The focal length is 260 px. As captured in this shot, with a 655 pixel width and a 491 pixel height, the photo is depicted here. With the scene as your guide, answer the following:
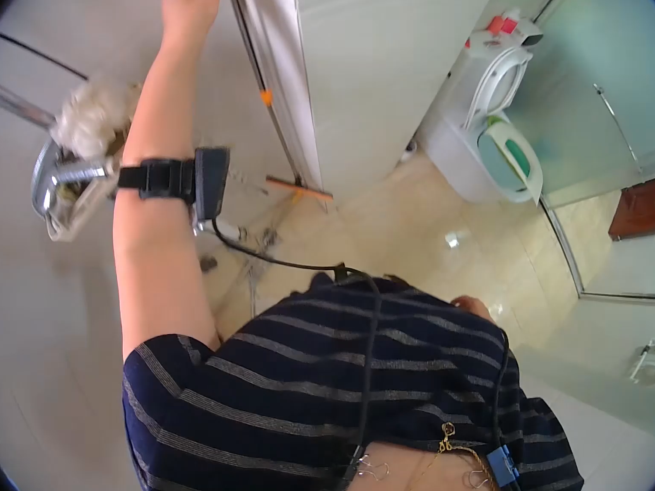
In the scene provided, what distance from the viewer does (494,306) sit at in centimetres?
136.4

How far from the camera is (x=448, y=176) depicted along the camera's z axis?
4.411ft

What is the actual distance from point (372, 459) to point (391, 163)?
4.532ft

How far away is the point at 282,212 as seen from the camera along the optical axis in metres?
1.382

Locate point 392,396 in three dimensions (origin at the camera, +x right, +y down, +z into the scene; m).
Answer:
(0.048, 0.114, 0.170)

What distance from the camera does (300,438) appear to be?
13.0 centimetres

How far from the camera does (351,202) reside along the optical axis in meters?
1.380

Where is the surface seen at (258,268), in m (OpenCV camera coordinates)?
(-0.385, 0.130, 1.430)

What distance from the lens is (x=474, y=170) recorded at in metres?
1.122

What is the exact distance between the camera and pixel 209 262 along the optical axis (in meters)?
1.344

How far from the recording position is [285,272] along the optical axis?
4.785 ft

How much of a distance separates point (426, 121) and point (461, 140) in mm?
209

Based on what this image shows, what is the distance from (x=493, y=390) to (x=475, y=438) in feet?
0.227

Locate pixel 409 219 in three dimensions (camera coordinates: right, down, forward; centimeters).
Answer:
(42.8, -13.6, 132.3)

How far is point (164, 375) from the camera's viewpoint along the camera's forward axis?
13.1 centimetres
